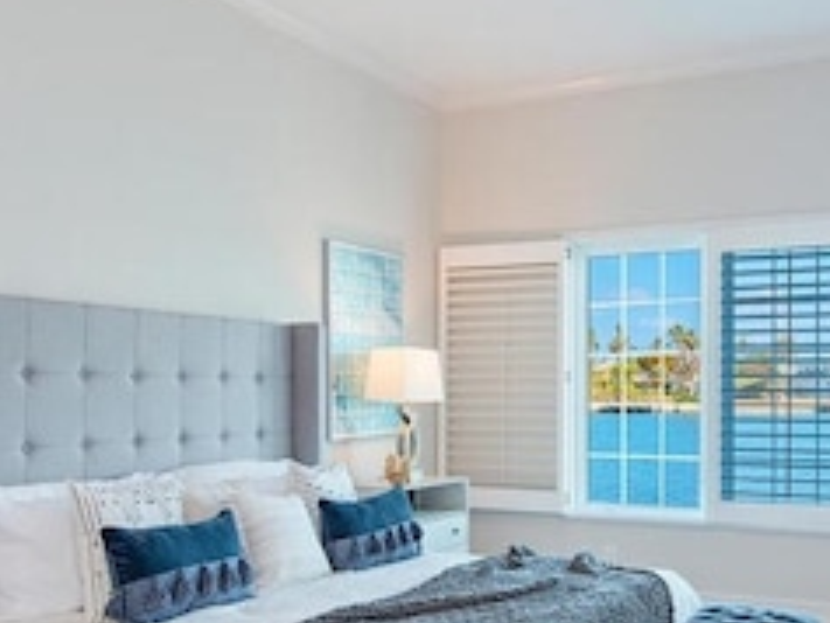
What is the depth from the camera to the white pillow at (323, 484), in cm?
414.1
